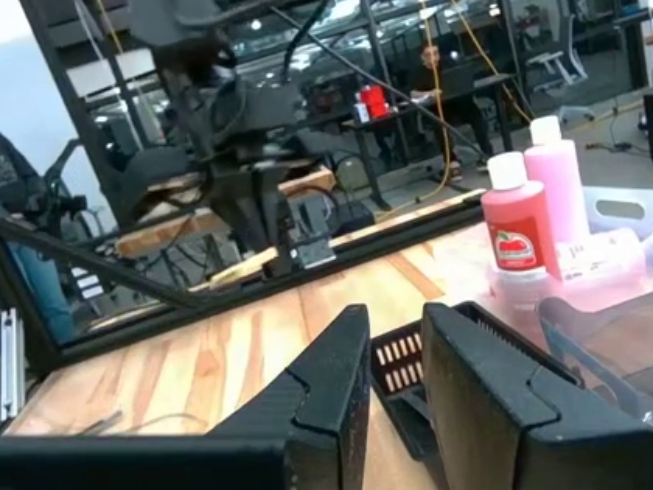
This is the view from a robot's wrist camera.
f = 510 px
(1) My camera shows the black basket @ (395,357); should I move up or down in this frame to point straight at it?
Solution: Down.
